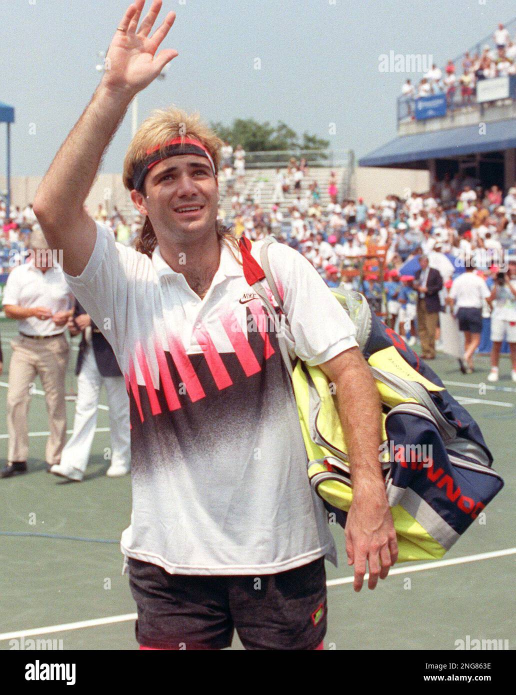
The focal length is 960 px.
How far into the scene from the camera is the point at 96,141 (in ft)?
8.43

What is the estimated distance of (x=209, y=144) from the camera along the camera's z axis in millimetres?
3018

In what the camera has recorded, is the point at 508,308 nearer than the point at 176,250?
No

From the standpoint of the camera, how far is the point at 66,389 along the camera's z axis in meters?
14.8

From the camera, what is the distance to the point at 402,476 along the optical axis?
103 inches

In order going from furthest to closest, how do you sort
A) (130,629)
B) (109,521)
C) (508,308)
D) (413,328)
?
1. (413,328)
2. (508,308)
3. (109,521)
4. (130,629)

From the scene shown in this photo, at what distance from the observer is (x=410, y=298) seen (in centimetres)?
2181

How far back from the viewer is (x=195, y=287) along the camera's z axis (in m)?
2.96

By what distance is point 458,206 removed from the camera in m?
32.0

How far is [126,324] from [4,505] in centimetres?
553

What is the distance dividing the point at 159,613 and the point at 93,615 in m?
2.70

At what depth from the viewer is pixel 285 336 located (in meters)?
2.83

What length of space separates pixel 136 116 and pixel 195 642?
3724 cm

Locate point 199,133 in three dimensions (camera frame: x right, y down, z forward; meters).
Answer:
(-0.18, -0.67, 2.98)

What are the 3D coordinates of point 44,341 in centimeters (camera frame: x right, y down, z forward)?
(-205, -6, 918)

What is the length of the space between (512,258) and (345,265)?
879 centimetres

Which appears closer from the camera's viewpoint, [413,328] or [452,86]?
[413,328]

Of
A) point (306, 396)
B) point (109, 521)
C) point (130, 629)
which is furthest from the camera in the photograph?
point (109, 521)

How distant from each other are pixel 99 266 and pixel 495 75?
3333 cm

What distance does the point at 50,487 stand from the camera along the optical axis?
8641 millimetres

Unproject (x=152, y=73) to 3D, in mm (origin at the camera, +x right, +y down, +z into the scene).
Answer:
(-285, -742, 2588)

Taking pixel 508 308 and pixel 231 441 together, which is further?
pixel 508 308

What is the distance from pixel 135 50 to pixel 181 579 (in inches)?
60.1
